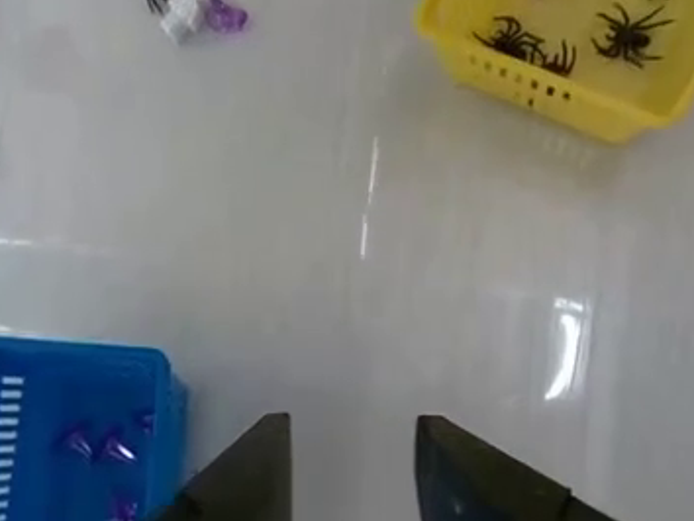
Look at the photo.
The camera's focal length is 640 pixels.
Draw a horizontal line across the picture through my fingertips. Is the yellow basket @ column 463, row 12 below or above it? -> above
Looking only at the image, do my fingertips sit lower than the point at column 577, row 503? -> no
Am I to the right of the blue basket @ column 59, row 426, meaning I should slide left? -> yes
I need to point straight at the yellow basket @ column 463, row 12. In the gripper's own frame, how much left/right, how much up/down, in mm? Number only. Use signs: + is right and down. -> (66, -95)
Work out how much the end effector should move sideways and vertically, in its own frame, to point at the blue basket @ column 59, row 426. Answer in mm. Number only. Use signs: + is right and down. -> (-133, 101)
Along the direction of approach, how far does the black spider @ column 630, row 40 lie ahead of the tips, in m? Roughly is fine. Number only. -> 0.23
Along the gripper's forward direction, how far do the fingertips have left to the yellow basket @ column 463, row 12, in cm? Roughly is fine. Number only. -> 23
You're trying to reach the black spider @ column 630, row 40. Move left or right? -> right
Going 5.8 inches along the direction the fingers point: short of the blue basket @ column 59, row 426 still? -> yes
